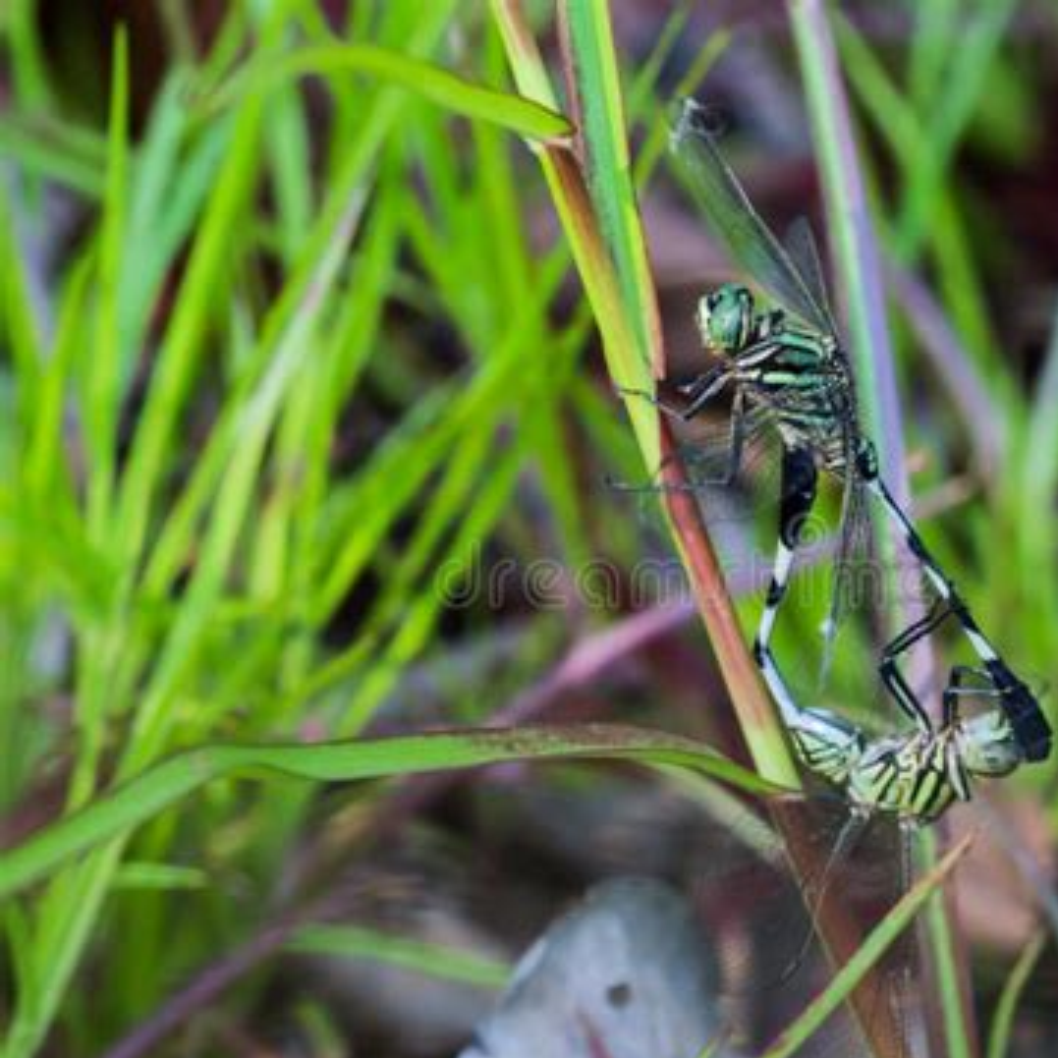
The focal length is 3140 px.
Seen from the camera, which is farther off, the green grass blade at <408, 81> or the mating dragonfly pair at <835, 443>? The mating dragonfly pair
